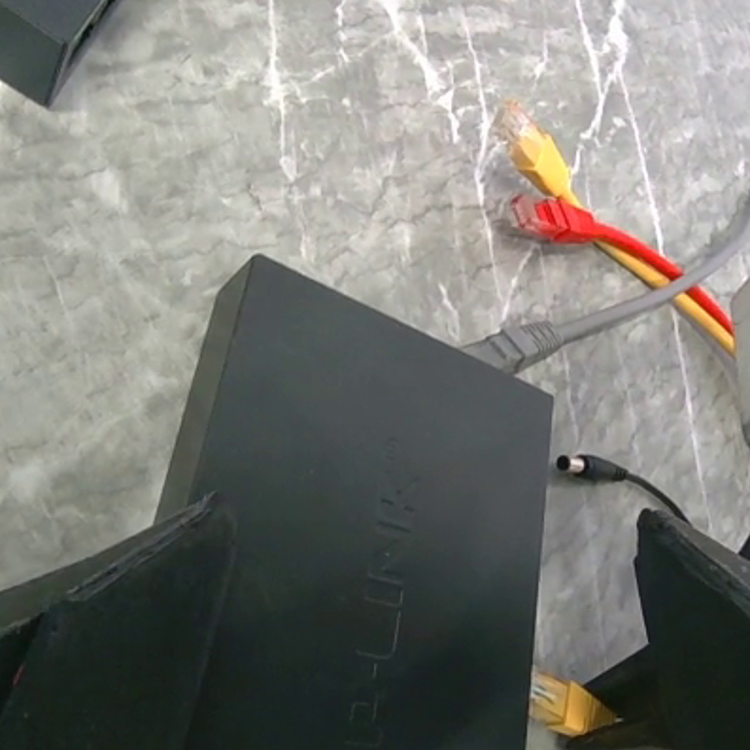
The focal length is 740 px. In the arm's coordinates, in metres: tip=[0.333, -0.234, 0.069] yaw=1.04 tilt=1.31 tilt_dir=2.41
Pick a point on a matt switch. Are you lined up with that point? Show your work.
Matt switch: at (359, 601)
Going straight down, the gripper lands at: (353, 548)
Gap right in the picture: about 0.002 m
Gap up in the picture: about -0.012 m
Picture right, in the arm's axes = (cos(yaw), sin(yaw)) = (cos(1.04), sin(1.04)) = (0.506, 0.862)
Picture up, in the arm's axes = (-sin(yaw), cos(yaw)) = (-0.862, 0.506)
Move = gap right * picture right + gap up * picture up = 0.002 * (0.506, 0.862) + (-0.012) * (-0.862, 0.506) = (0.011, -0.004) m
Goal = tip + move = (0.333, -0.234) + (0.011, -0.004) = (0.344, -0.238) m
Distance to move = sqrt(0.011^2 + (-0.004)^2) = 0.012 m
Lined up (within 0.02 m)? 0.012 < 0.02, so yes
